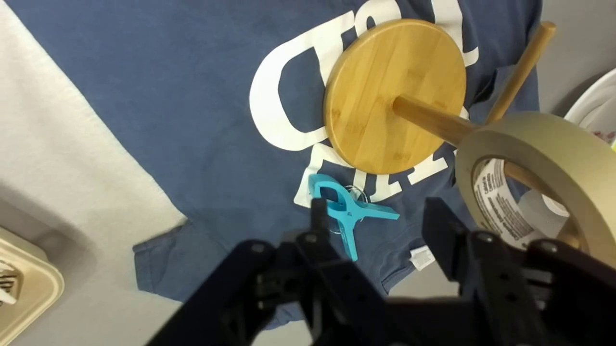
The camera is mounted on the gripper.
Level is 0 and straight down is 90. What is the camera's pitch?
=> Around 59°
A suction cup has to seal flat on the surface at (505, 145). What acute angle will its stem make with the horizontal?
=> Around 3°
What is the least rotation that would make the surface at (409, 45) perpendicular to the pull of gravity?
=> Around 4°
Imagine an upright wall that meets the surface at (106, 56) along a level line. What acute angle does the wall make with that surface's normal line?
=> Around 3°
